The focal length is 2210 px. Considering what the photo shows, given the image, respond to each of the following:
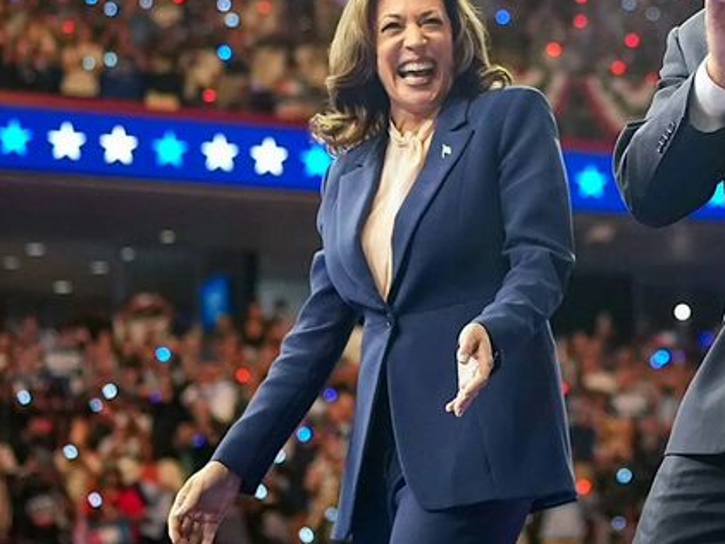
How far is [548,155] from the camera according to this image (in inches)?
124

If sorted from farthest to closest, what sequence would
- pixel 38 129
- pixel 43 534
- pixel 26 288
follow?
pixel 26 288 → pixel 38 129 → pixel 43 534

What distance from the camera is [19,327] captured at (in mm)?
14499

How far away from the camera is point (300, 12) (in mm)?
17523

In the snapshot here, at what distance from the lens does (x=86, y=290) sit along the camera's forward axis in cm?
1883

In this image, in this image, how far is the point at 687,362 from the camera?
54.2ft

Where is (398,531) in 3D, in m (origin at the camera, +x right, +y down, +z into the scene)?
(0.05, 0.35, 3.03)

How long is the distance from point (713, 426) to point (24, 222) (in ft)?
51.2

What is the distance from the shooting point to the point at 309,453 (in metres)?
12.5

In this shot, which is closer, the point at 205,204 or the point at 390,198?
the point at 390,198

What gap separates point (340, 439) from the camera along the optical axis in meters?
12.7

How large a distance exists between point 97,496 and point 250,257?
7.03m

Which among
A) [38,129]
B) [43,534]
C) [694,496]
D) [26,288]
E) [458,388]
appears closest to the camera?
[694,496]

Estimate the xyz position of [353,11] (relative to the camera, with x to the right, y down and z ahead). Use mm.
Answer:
(-12, -385, 3281)

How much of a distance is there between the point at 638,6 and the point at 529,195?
16.2 m

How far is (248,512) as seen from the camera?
1200 centimetres

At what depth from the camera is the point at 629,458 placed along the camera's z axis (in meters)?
14.0

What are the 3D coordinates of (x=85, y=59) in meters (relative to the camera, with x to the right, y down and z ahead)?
(-1.95, -1.50, 15.90)

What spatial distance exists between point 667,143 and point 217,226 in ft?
50.9

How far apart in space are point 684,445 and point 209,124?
13.8m

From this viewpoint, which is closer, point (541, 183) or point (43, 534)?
point (541, 183)

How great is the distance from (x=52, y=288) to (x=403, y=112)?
15622 millimetres

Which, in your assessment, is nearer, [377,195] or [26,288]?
[377,195]
